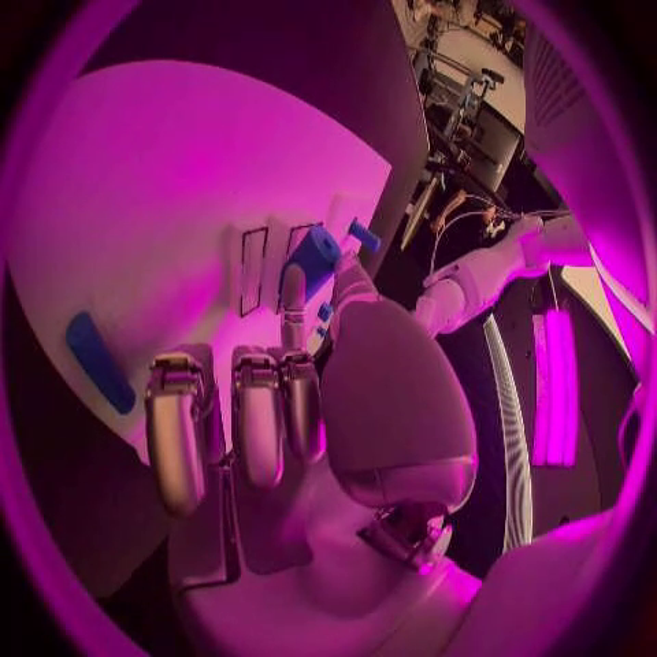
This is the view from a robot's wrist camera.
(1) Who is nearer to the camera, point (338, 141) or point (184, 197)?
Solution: Point (184, 197)
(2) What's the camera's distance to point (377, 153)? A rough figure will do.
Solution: 19 centimetres
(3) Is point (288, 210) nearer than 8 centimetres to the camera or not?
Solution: No
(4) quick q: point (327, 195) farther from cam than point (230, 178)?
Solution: Yes
